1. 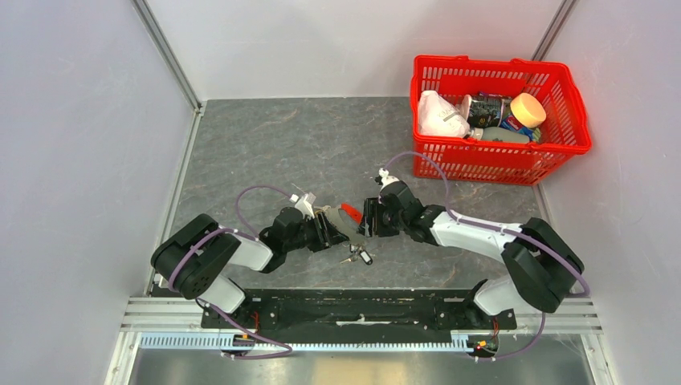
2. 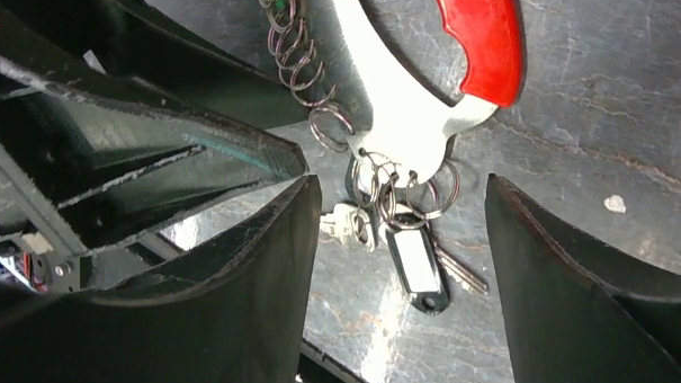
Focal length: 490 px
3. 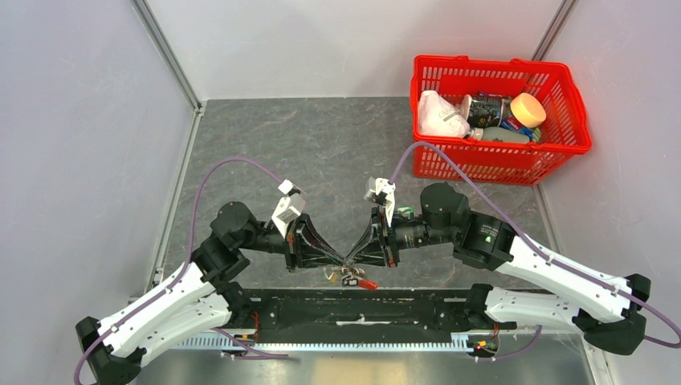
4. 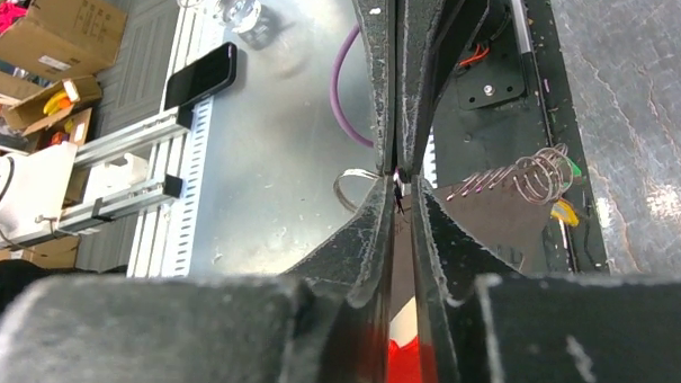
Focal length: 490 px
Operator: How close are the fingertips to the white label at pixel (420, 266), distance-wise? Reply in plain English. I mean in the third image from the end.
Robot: It measures 7.5 cm.
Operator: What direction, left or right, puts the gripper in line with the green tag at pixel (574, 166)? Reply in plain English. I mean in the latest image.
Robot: I'd say right.
